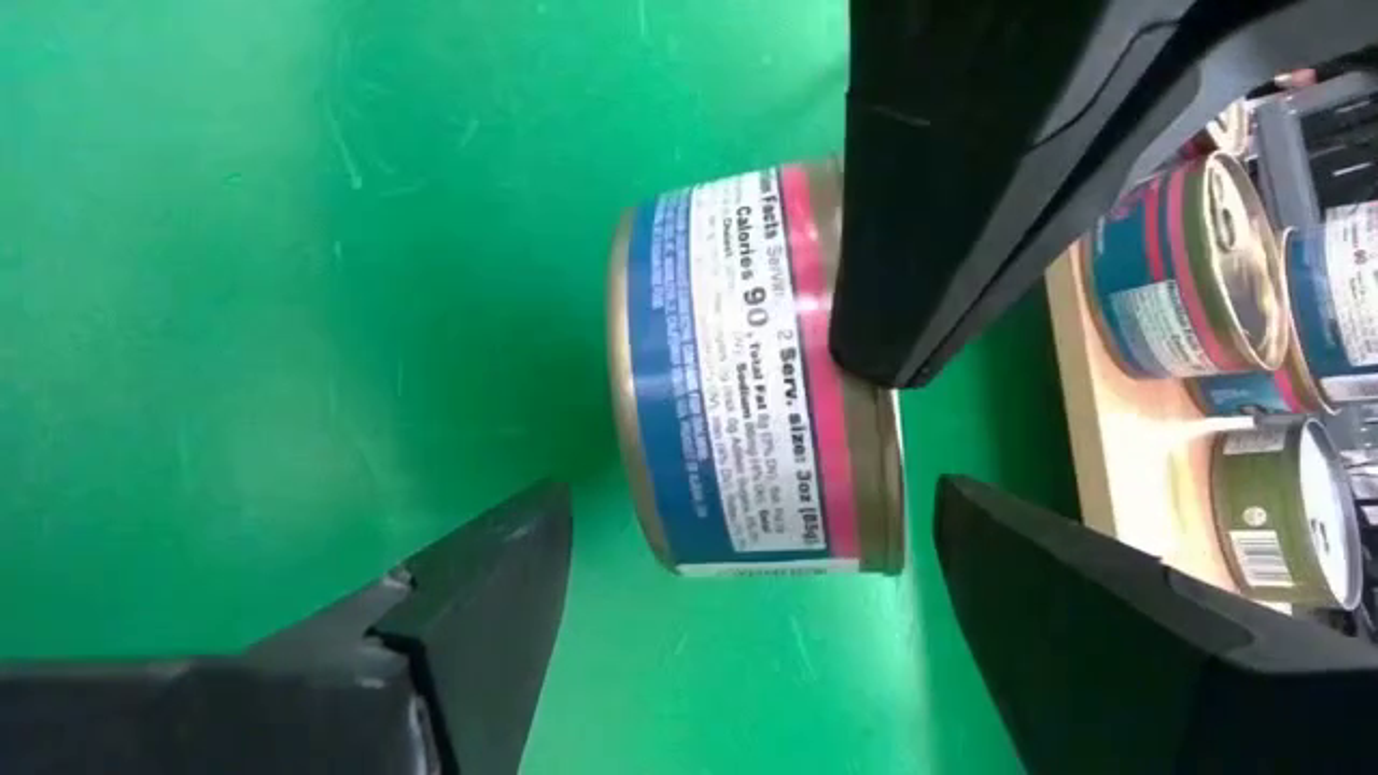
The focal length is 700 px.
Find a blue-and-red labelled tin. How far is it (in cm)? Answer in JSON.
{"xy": [758, 438], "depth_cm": 11.4}
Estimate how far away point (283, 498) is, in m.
0.138
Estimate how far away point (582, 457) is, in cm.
18.0
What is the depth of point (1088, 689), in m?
0.072
